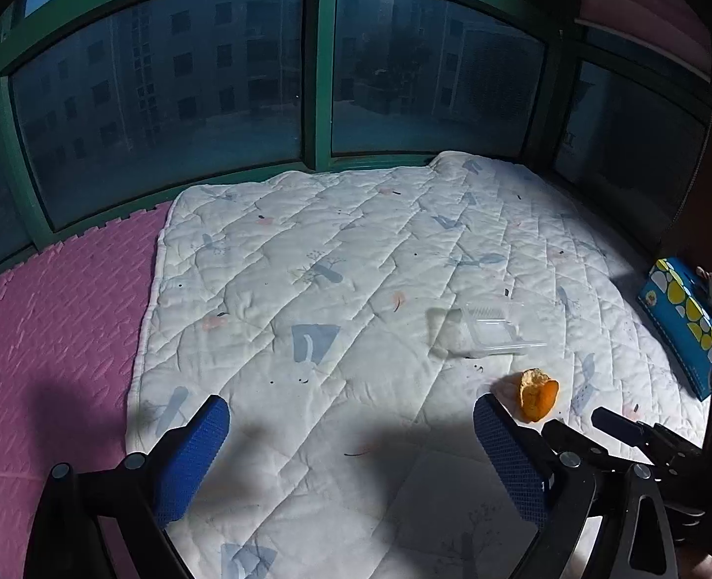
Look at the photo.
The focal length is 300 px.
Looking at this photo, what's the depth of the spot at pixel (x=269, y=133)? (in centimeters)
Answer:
Its depth is about 48.7 centimeters.
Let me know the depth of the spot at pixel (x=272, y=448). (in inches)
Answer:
Roughly 7.4 inches.
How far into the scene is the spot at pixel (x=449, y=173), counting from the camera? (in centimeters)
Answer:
I'd say 56.1 centimeters.
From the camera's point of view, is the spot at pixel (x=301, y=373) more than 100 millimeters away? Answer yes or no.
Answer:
Yes
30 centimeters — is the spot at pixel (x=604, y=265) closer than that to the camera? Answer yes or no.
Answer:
No
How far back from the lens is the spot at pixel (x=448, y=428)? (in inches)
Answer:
Around 8.2 inches.
